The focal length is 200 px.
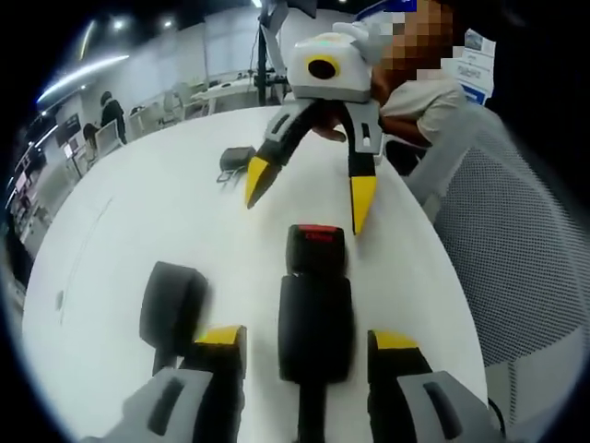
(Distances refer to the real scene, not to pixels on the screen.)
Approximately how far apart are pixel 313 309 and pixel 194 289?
0.325 ft

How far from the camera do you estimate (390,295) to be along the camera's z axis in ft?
0.519

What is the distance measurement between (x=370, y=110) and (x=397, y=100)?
692 mm

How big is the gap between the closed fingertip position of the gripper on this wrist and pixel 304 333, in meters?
0.005

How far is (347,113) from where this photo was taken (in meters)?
0.166

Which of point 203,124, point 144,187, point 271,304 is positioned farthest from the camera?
point 203,124

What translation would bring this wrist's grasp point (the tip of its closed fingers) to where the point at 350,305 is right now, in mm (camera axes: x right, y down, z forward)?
(30, -11, 13)

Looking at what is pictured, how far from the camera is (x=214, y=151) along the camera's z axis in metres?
0.330

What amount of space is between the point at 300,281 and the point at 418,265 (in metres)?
0.131

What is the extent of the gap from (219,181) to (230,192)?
38 mm

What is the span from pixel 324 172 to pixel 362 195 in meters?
0.137

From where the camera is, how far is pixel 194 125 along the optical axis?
1.571 feet

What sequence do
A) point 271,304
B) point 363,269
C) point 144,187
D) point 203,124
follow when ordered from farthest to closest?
point 203,124 → point 144,187 → point 363,269 → point 271,304

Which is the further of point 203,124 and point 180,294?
point 203,124

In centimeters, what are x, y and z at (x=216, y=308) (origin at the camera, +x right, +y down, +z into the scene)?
(-7.5, 6.2, 14.8)

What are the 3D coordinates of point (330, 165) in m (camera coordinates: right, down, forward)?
(0.043, -0.112, 0.292)

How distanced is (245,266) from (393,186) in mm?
232

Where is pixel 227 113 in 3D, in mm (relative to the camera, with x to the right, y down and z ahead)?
(-261, -420, 536)

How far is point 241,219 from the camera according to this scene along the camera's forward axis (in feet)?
0.701

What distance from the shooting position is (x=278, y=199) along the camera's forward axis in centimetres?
23.6

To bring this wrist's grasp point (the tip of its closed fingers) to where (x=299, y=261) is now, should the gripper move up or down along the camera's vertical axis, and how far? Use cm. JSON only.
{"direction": "up", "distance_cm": 3.9}

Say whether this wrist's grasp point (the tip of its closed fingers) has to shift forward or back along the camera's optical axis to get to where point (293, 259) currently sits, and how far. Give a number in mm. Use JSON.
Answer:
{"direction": "forward", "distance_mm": 40}

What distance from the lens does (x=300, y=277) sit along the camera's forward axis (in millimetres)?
142

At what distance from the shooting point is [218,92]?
144.1 cm

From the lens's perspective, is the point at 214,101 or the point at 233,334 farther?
the point at 214,101

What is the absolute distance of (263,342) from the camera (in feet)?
0.434
